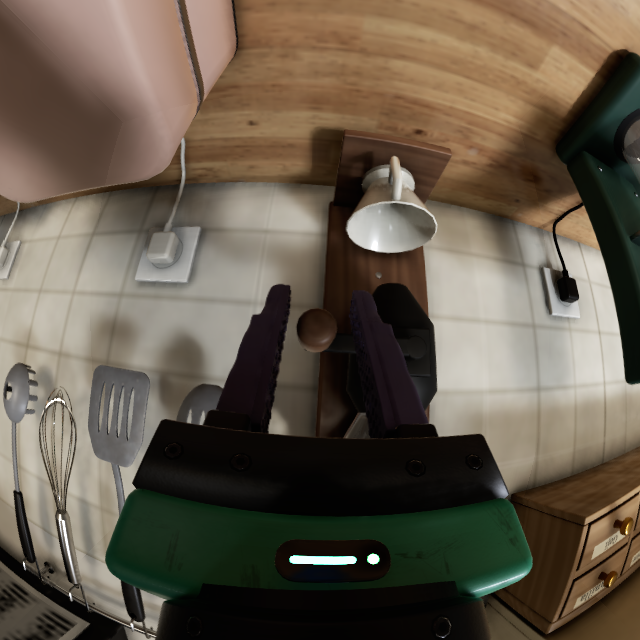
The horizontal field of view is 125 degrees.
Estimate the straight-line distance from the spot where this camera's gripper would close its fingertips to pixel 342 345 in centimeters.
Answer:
4.9

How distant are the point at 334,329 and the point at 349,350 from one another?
0.043 meters

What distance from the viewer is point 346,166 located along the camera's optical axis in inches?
11.73

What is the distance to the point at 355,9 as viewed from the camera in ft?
0.490

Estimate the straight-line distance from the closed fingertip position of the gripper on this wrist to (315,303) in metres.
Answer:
0.183

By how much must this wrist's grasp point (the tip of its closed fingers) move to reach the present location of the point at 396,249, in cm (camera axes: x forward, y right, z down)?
(17.3, 9.3, -7.5)

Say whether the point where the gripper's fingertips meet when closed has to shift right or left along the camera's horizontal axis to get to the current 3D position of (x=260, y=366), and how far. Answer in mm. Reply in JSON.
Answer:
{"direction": "left", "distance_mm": 21}

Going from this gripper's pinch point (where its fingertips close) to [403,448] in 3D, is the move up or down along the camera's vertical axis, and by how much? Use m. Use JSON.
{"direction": "down", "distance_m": 0.040}

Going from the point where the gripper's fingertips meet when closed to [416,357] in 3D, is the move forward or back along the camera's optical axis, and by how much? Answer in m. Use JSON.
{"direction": "forward", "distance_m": 0.037}

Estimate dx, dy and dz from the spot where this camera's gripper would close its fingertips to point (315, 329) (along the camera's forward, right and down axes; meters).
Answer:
(-0.004, -0.003, 0.017)

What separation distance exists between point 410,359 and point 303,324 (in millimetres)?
93

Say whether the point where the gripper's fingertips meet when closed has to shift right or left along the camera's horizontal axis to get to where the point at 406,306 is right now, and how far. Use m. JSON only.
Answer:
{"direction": "right", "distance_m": 0.074}

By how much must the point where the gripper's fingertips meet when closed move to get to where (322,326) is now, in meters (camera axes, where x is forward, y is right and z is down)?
(-0.003, 0.001, 0.015)

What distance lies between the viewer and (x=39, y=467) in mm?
256

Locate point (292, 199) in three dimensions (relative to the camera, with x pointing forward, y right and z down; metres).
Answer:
(0.392, -0.039, -0.172)

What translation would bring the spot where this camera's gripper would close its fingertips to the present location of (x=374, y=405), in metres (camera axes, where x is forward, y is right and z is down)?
(-0.076, 0.017, 0.039)

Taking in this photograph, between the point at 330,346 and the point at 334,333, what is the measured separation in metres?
0.039

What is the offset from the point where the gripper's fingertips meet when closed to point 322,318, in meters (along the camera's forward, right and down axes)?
(-0.002, 0.001, 0.010)

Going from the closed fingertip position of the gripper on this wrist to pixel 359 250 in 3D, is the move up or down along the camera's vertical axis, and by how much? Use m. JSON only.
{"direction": "up", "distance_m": 0.075}

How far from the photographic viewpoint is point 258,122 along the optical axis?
289 millimetres
